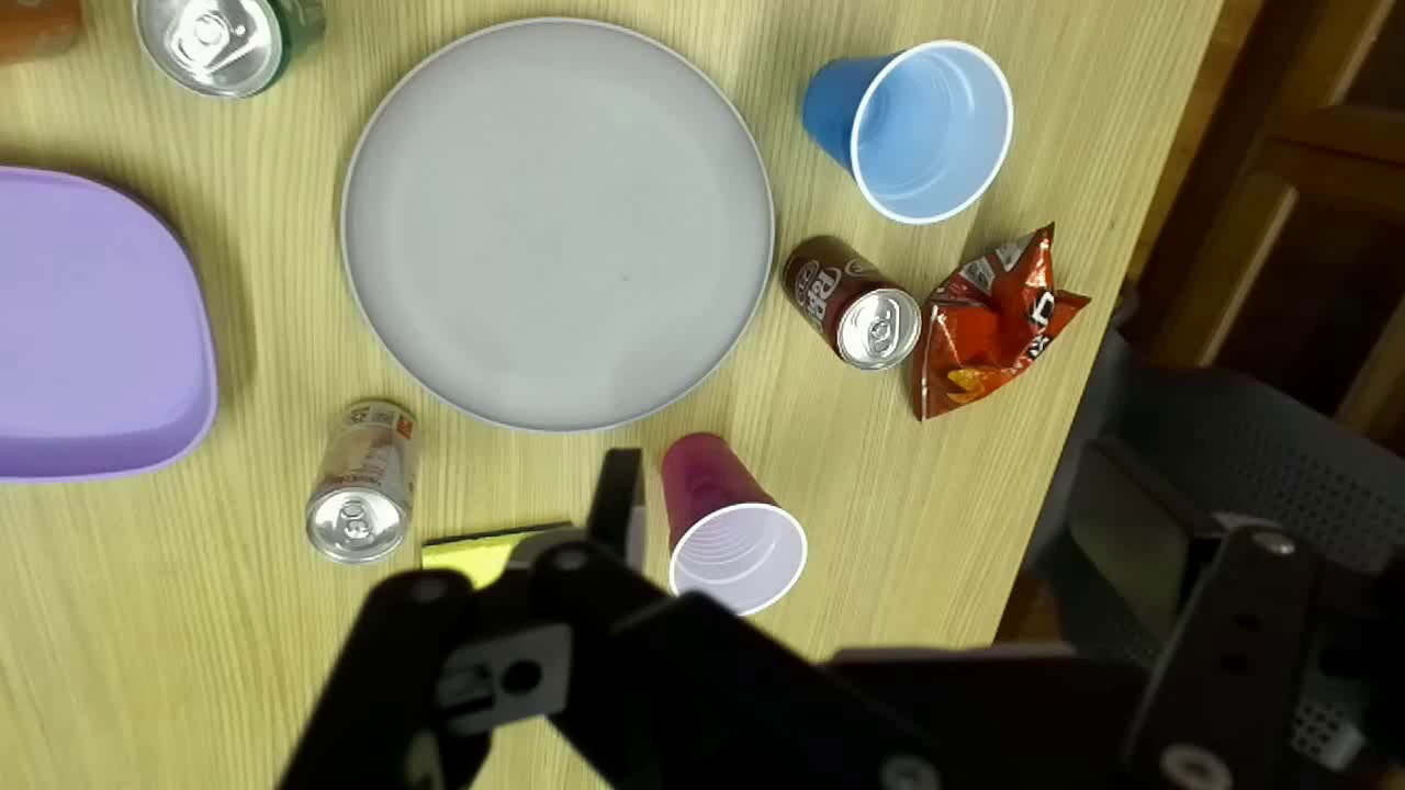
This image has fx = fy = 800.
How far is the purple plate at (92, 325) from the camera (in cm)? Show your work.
Actual size ≈ 17.4 cm
Edges: (108, 188), (108, 477)
Size in the image = 477 - 188 = 289 px
Depth = focal length * actual size / size in the image = 800 * 17.4 / 289 = 48.2 cm
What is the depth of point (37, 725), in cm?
59.6
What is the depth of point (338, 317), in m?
0.51
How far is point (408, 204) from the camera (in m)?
0.48
